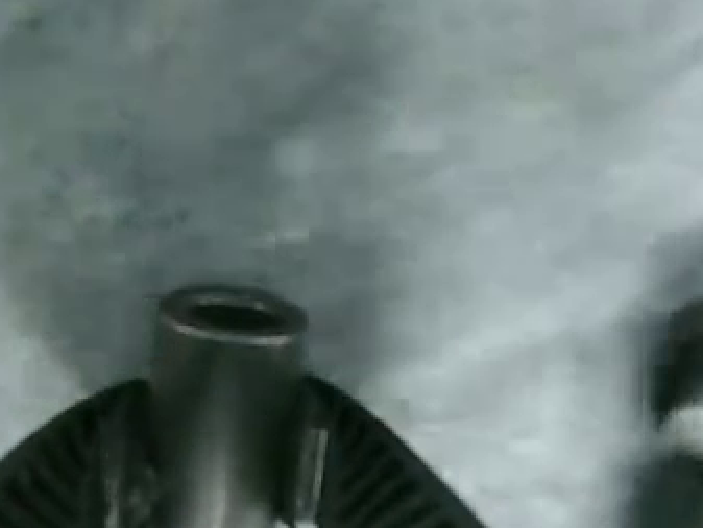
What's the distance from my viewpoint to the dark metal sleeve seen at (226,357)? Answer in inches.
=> 4.2in.
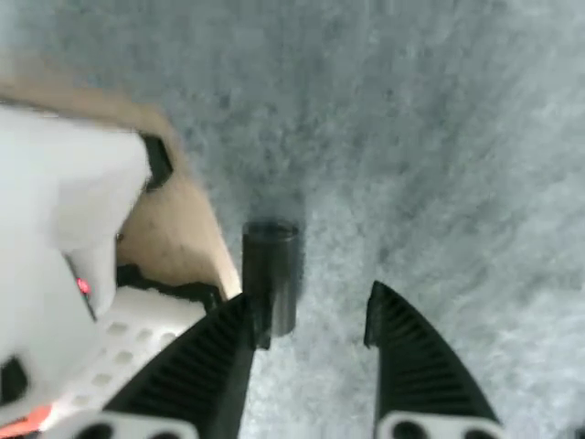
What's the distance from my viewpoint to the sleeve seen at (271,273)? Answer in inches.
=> 5.0in.
